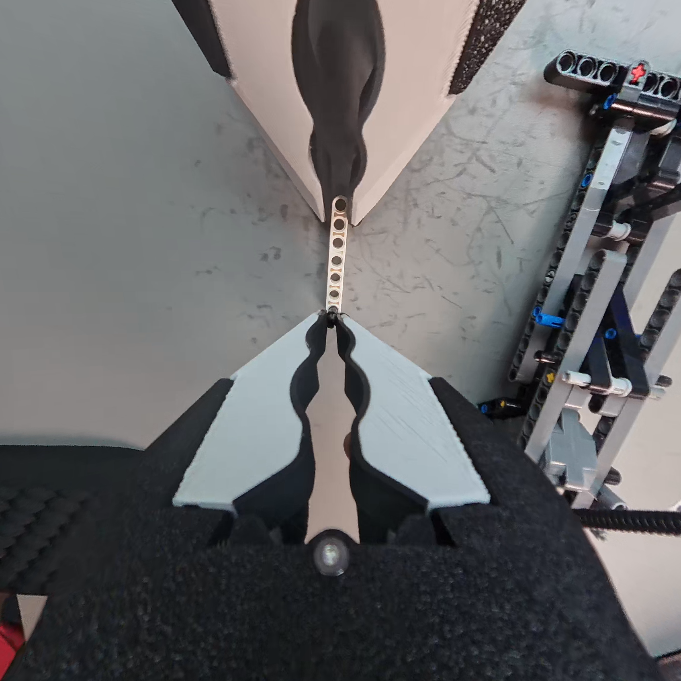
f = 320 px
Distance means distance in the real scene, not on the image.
Please determine how far apart pixel (73, 272) and pixel (419, 89) are.
=> 0.173m
Could you estimate how far pixel (180, 478) is from the camera?
=> 0.066m
From where this photo was taken, how far away is pixel (59, 135)?
=> 0.138m
How much distance separates the camera from pixel (419, 89)?
=> 0.088m
What is the distance between the camera and pixel (213, 365)?
=> 0.180m
Please determine how far apart pixel (335, 592) and pixel (213, 365) are.
=> 0.151m
If I'm looking through this camera, how far away is pixel (81, 148)?
=> 0.140m
